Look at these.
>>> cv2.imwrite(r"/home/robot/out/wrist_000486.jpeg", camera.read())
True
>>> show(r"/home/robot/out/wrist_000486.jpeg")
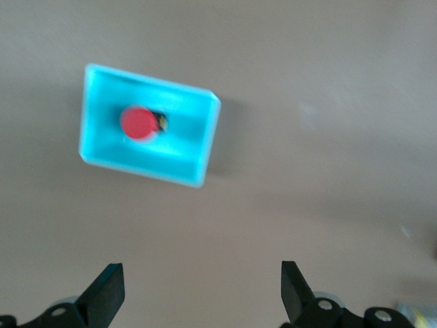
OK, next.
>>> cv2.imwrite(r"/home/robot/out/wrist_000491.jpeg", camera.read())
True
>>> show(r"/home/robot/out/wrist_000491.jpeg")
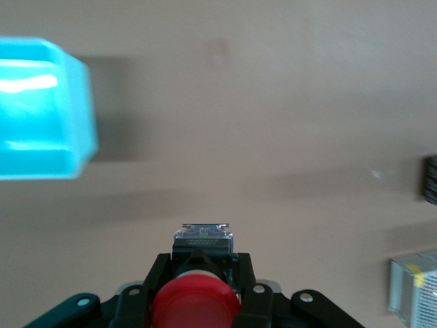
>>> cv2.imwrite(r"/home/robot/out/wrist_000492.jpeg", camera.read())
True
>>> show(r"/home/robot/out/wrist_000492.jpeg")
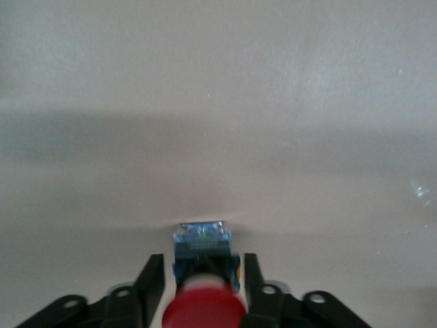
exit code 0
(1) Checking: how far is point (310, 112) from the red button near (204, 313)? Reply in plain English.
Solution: 5 in
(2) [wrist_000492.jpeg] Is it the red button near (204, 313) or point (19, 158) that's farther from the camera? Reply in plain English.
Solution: My answer is point (19, 158).
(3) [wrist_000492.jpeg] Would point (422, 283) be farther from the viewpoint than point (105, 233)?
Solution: Yes
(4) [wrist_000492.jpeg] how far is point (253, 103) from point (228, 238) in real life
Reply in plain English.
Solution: It's about 3 in.
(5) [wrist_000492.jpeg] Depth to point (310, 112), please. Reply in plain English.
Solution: 7 in from the camera.
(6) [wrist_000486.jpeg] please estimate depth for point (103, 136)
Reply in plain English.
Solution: It's about 14 in away.
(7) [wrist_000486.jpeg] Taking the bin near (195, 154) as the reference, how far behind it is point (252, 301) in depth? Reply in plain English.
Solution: Looks like 3 in.
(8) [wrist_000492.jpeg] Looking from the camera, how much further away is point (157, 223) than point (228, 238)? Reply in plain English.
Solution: 1 in, approximately.
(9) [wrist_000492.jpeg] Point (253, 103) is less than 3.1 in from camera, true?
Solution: No
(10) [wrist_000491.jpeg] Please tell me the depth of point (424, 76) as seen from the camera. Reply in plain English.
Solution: Its depth is about 12 in.
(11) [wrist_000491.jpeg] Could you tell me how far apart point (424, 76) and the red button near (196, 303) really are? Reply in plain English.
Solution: Just about 14 in.
